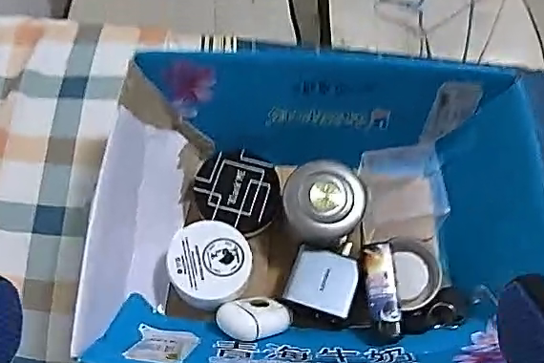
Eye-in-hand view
With columns numbered from the right edge, is the column shift that would bring the dark tube to the centre positive or negative? Answer in JSON.
Answer: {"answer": "positive"}
If a person has spotted the white jar, is looking rightward in the picture the right advice for finding the dark tube? Answer in JSON.
Answer: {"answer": "yes"}
